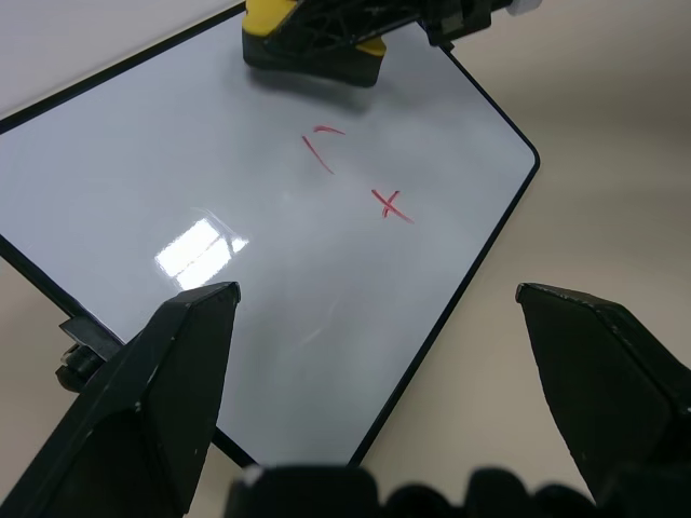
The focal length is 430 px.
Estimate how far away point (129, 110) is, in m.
0.16
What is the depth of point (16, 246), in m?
0.13
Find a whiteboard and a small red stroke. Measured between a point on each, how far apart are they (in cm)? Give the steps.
Whiteboard: at (178, 177), depth ≈ 16.3 cm
Small red stroke: at (387, 204), depth ≈ 20.7 cm
Offset in the image plane ≈ 8.4 cm
Depth offset = 20.7 − 16.3 = 4.4 cm
Distance = √(offset in the image plane² + depth offset²) = √(8.4² + 4.4²) = 9.5 cm
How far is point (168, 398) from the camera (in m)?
0.06
